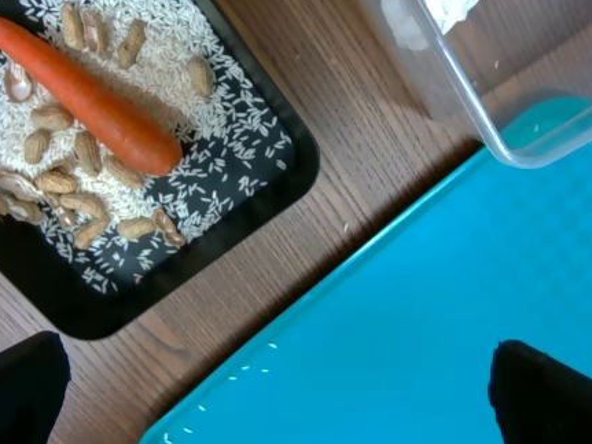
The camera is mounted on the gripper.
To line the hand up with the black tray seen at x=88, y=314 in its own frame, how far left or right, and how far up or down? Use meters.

Left 0.122 meters; down 0.119 meters.

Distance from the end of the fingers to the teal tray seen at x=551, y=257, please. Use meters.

0.287 meters.

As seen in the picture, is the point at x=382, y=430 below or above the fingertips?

Below.

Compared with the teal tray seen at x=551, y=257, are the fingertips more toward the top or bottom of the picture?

Bottom.

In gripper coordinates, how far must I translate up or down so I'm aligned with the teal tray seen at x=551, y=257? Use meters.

Down 0.101 meters.

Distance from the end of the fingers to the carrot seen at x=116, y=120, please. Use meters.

0.192 meters.

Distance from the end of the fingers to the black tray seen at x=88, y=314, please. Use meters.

0.228 meters.

